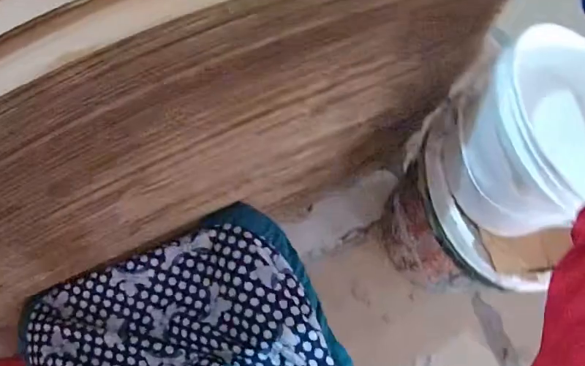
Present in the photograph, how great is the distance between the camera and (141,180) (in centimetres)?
47.0

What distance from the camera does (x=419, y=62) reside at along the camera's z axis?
55.0 cm

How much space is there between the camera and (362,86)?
53.8cm

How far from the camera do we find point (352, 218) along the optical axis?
91.3 cm

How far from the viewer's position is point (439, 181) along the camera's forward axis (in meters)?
0.596

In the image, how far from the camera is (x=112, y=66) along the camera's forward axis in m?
0.297

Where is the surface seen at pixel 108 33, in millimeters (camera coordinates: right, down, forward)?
(-123, -106, 280)

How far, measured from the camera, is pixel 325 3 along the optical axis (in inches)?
14.03

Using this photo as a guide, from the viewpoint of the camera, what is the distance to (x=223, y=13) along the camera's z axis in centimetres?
31.1

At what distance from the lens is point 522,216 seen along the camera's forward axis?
47.7cm
